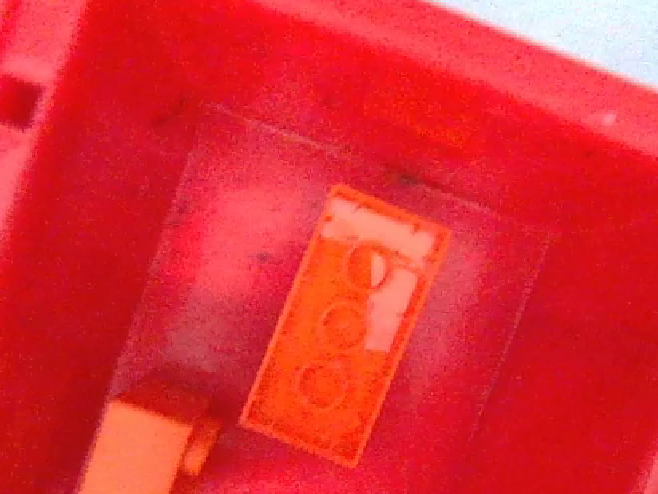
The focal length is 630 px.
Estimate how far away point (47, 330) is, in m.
0.116
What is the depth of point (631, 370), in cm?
10.9
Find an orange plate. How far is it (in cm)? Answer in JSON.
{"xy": [374, 256], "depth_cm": 15.5}
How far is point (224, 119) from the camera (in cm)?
16.0
